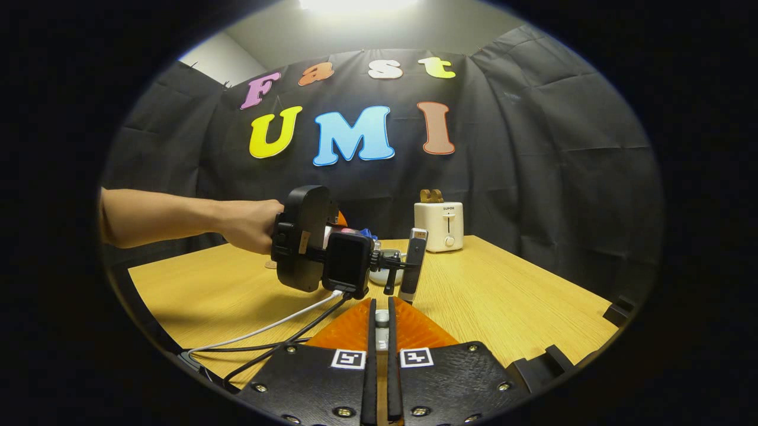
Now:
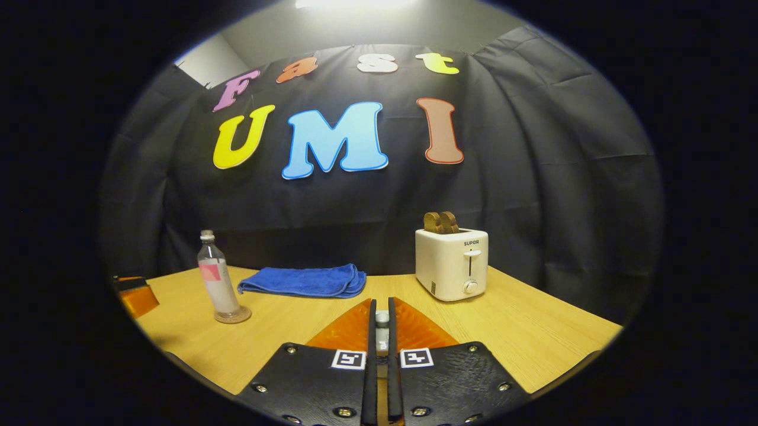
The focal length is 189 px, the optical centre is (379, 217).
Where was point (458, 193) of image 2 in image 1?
[449, 177]
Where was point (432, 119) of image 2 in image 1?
[429, 119]
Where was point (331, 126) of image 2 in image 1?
[351, 126]
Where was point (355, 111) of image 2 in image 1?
[368, 114]
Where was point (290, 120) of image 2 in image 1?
[316, 120]
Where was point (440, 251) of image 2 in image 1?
[428, 215]
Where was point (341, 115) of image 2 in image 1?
[358, 116]
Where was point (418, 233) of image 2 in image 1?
[415, 205]
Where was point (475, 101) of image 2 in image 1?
[468, 100]
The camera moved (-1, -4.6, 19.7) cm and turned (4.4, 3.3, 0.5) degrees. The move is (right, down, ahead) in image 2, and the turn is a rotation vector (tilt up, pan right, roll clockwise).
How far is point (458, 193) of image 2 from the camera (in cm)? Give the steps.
Match in image 1: (449, 177)
Lens distortion: too large to triangulate
Depth by eye: about 58.7 cm
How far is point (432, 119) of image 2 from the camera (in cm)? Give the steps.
Match in image 1: (429, 119)
Lens distortion: too large to triangulate
Depth by eye: about 58.0 cm
